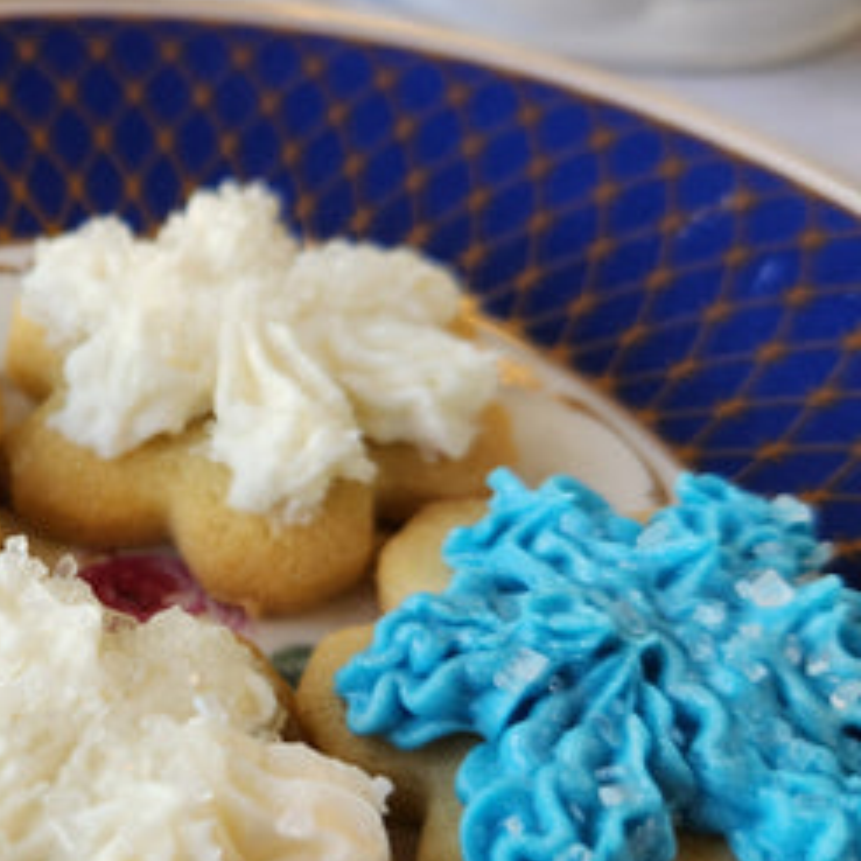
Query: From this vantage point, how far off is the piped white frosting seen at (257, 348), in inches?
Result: 12.6 in
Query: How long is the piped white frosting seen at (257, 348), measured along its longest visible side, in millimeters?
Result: 52 mm
